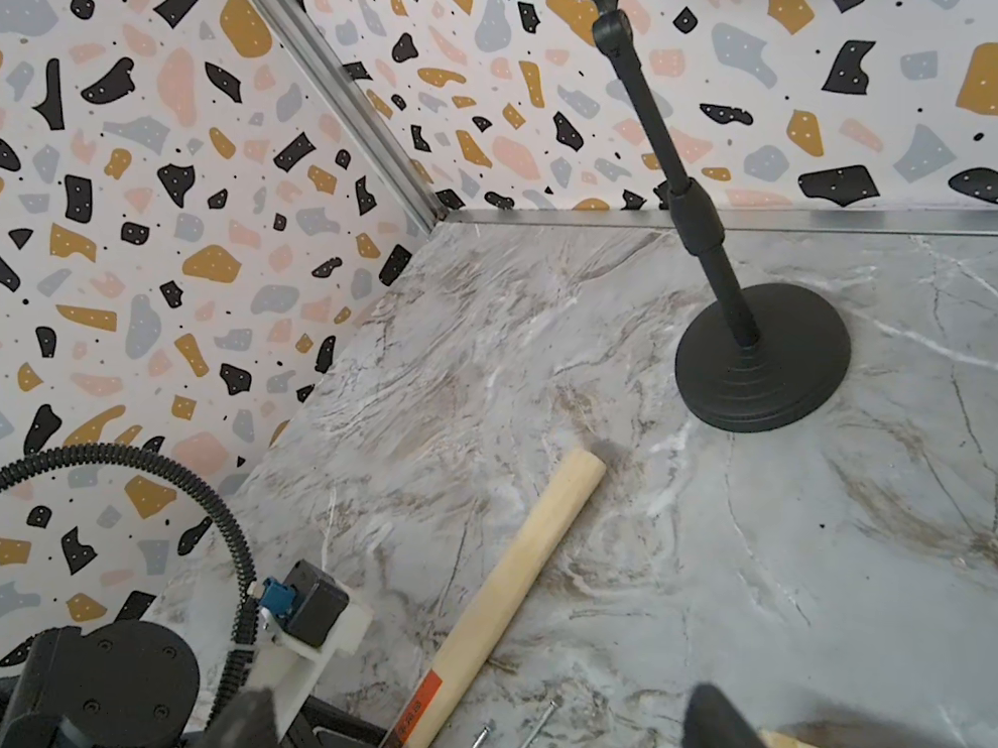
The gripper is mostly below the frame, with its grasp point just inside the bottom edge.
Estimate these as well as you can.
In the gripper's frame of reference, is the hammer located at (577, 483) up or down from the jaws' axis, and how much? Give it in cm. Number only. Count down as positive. +21
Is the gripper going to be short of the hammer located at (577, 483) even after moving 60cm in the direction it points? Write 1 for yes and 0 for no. 0
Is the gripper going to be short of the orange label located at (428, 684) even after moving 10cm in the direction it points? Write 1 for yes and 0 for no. 1
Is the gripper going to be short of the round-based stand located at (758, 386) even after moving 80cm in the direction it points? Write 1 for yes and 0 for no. 0
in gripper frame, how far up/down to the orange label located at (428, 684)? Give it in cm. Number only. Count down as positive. +29
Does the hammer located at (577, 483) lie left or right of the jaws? right
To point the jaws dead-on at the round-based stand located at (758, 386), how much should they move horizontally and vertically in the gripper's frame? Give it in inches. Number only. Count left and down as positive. -7, +5
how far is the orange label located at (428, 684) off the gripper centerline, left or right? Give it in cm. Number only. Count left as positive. +3
